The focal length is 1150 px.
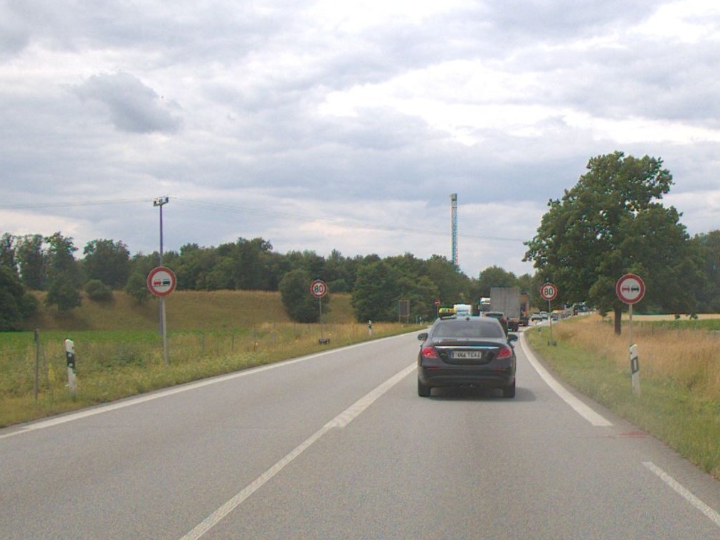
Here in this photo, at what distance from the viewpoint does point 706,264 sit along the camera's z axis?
75.2m

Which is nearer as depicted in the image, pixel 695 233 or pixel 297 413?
pixel 297 413

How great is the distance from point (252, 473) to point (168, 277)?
20384 millimetres

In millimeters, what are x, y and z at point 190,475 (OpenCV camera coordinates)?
(-1569, 1824, 10851)

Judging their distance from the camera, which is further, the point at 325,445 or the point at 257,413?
the point at 257,413

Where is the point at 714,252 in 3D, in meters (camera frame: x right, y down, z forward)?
(23.74, -1.16, 75.19)

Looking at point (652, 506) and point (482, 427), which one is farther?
point (482, 427)

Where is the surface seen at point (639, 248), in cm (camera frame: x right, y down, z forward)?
(1752, -132, 7079)

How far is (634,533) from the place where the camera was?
25.9ft

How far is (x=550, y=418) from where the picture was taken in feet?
54.4

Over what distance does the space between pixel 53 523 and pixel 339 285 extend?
4520cm

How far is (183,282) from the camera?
30.8m

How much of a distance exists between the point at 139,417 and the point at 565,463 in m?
7.85

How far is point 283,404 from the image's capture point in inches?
759

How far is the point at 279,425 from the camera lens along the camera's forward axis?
619 inches

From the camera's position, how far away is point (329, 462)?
11671 millimetres

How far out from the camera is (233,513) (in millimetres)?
8872

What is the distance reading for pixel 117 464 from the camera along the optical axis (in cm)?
1166

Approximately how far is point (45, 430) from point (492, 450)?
603 cm

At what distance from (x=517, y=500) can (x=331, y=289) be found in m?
44.6

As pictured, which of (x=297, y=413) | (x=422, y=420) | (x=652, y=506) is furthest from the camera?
(x=297, y=413)

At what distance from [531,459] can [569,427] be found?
339cm

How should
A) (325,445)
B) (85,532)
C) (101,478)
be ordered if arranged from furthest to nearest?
(325,445), (101,478), (85,532)
